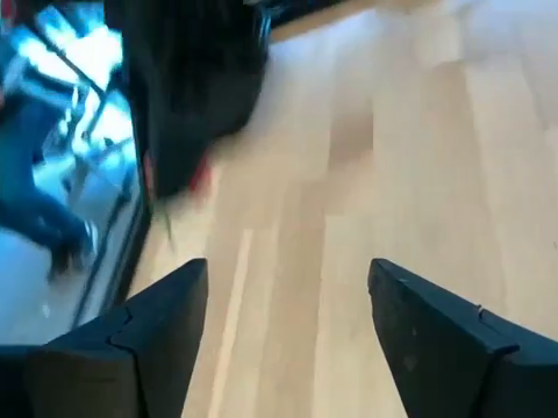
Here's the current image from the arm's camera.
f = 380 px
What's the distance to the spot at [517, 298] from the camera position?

26.4 cm

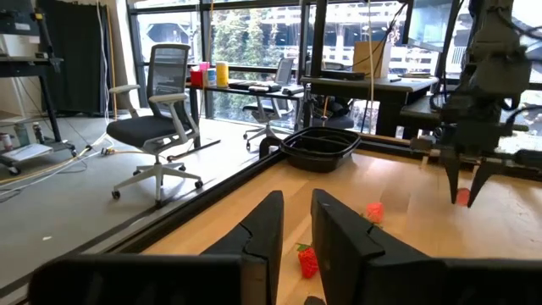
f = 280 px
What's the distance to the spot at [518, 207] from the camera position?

45.5 cm

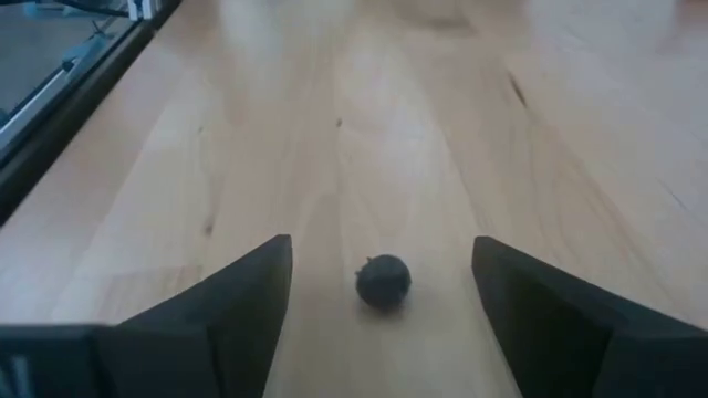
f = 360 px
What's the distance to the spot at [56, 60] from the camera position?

22.4 cm

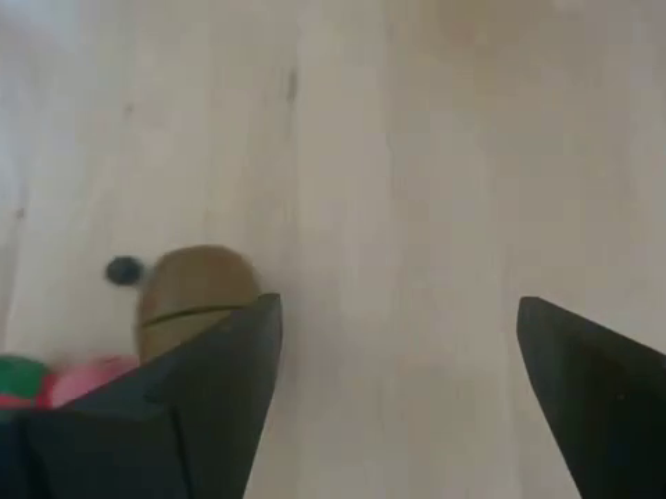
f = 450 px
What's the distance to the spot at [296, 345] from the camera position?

20.9 cm

